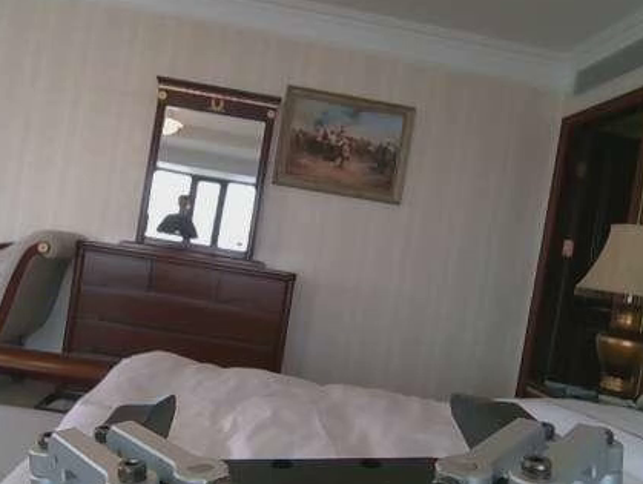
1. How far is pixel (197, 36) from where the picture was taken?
approx. 3647 mm
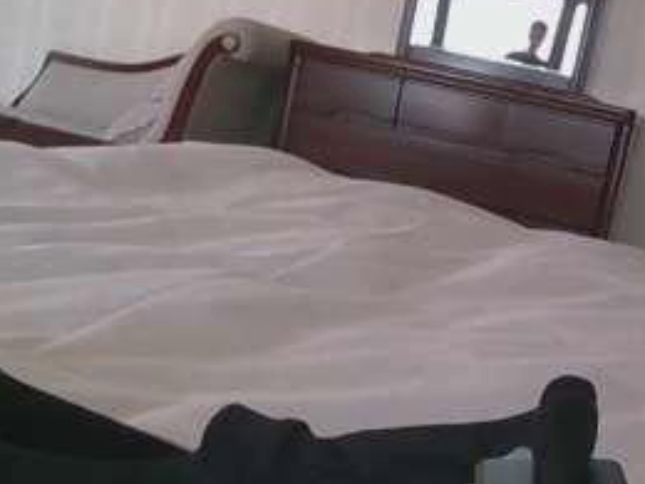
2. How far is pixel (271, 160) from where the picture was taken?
approx. 1639 mm
